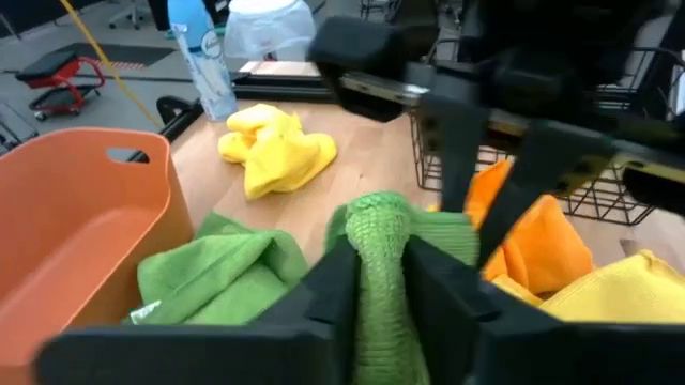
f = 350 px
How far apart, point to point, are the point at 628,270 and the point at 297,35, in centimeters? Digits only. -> 258.4
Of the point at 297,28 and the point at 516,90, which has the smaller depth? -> point at 516,90
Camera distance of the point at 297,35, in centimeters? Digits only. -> 245.8
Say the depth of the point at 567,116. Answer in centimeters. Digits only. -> 13.6
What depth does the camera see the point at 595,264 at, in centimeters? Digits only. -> 35.2
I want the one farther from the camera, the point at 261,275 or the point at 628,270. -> point at 261,275
